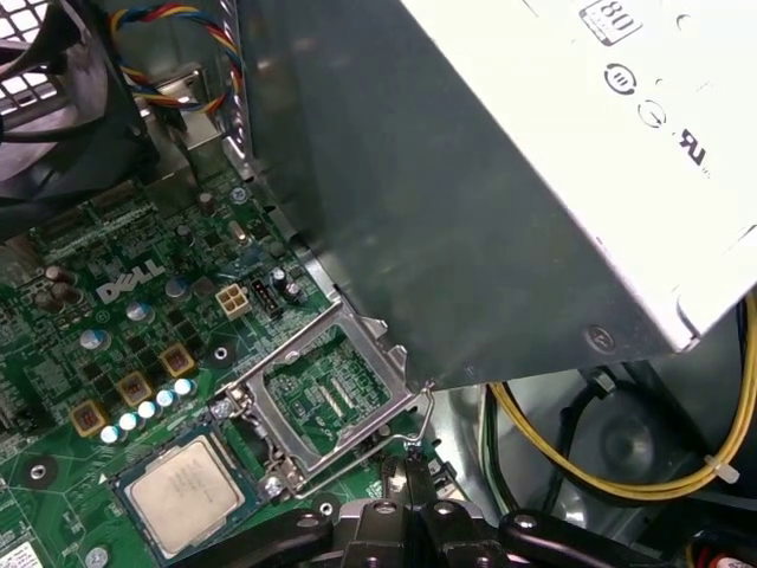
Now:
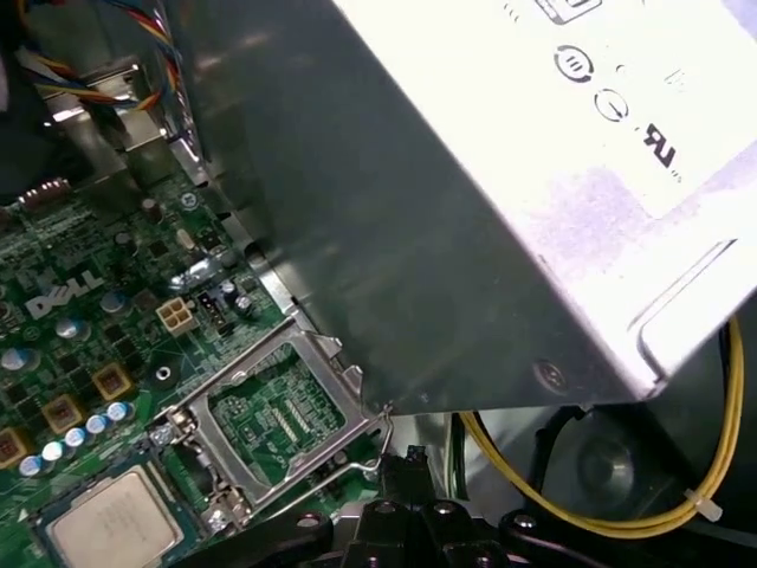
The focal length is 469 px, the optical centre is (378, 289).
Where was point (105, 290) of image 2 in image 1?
[167, 277]
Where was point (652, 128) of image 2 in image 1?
[686, 132]
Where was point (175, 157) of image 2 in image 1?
[226, 155]
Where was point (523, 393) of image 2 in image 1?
[569, 357]
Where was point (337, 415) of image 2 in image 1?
[379, 393]
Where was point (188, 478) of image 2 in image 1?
[246, 448]
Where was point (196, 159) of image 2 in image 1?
[243, 155]
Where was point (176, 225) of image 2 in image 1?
[228, 217]
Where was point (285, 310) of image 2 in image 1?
[329, 296]
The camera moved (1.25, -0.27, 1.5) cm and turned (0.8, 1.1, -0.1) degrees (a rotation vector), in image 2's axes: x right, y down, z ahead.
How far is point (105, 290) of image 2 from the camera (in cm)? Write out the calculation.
In image 1: (167, 277)
Lens distortion: small
Without the rotation = (167, 277) rotated by (-0.8, -1.1, 0.1) degrees = (156, 283)
Parallax in x = 156 - 105 = 51 px
Pixels from centre = 156 - 378 = -222 px
Depth = (focal length * move right - pixels from centre * move ahead) / parallax = (469 * 1.25 - (-222) * 1.5) / 51 = (586.25 - (-333)) / 51 = 919.25 / 51 = 18.0 cm
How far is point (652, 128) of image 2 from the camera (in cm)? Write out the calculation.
In image 1: (686, 132)
Lens distortion: small
Without the rotation = (686, 132) rotated by (-0.8, -1.1, 0.1) degrees = (672, 142)
Parallax in x = 672 - 652 = 20 px
Pixels from centre = 672 - 378 = 294 px
Depth = (focal length * move right - pixels from centre * move ahead) / parallax = (469 * 1.25 - 294 * 1.5) / 20 = (586.25 - 441) / 20 = 145.25 / 20 = 7.3 cm
